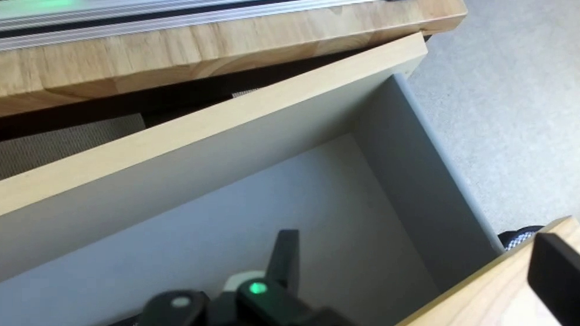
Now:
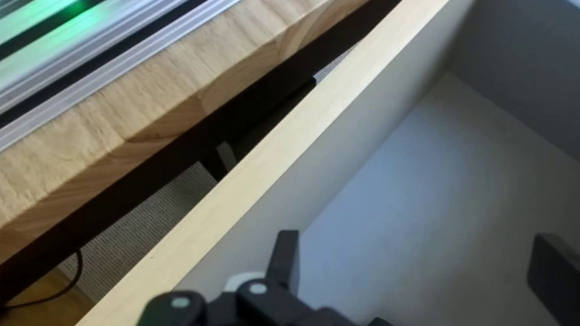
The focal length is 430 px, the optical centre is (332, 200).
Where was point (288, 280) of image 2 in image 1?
on the gripper
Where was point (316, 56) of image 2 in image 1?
[232, 83]
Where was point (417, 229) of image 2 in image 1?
[266, 239]
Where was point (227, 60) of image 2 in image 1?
[145, 65]
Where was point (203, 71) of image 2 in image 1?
[125, 64]
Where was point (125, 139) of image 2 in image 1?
[44, 88]
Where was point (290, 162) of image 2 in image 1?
[158, 152]
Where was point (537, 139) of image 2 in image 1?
[388, 211]
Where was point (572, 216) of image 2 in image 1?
[384, 277]
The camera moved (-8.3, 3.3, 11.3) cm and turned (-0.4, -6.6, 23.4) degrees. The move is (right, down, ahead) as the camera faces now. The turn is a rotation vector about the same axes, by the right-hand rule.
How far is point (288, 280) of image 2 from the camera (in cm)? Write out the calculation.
Same point in image 1: it moves with the camera, so can't triangulate
Depth by eye ≈ 12.7 cm
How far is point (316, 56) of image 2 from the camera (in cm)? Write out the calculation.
Same point in image 1: (232, 83)
Lens distortion: small
Without the rotation = (232, 83) rotated by (0.4, 6.6, -23.4) degrees = (244, 121)
Parallax in x = 244 - 316 = -72 px
Pixels from centre = 244 - 332 = -88 px
Depth = (focal length × move right - pixels from centre × move ahead) / parallax = (430 × (-8.3) - (-88) × 11.3) / (-72) = (-3569 - (-994.4)) / (-72) = -2574.6 / (-72) = 35.8 cm
